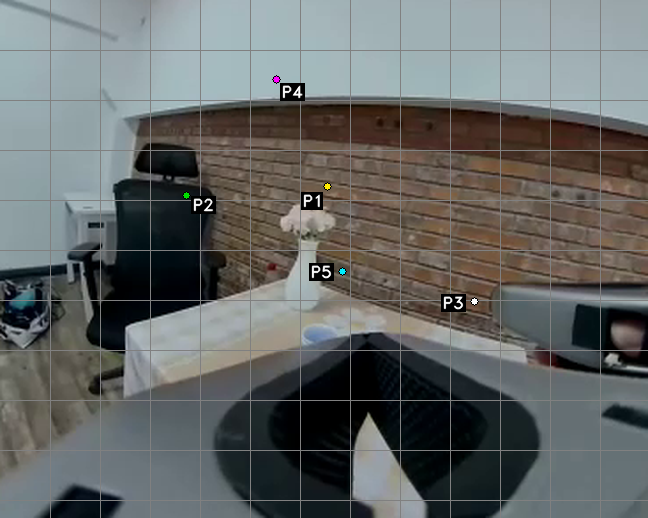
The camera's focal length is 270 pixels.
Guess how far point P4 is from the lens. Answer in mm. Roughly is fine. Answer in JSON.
{"answer_mm": 955}
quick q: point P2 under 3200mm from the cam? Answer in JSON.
{"answer": true}
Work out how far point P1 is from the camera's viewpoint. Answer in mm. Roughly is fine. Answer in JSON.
{"answer_mm": 1068}
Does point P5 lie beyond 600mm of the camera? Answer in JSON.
{"answer": true}
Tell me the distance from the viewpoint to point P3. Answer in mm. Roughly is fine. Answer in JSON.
{"answer_mm": 838}
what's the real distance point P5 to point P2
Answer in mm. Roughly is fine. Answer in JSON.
{"answer_mm": 943}
